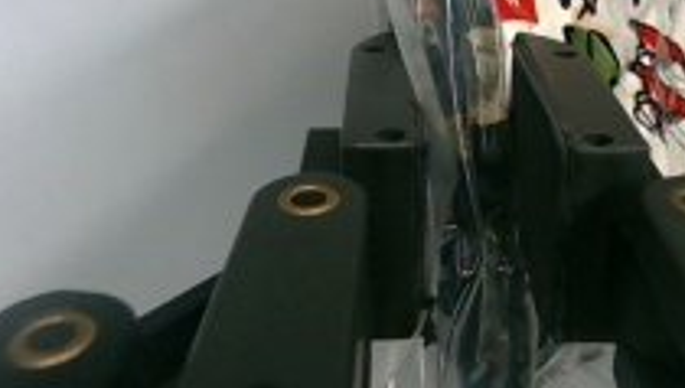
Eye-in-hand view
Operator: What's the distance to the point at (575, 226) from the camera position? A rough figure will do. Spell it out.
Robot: Eight centimetres
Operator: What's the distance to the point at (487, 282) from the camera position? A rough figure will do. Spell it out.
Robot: Eleven centimetres
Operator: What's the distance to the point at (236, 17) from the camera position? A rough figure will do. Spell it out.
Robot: Nineteen centimetres
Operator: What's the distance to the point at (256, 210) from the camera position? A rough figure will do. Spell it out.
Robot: Eight centimetres
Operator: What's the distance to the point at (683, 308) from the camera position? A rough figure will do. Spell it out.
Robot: Six centimetres
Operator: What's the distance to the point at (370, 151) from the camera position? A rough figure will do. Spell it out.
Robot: Nine centimetres
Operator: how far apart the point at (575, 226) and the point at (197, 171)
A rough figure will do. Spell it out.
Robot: Eleven centimetres
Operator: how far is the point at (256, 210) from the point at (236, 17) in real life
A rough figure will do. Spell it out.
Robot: Twelve centimetres
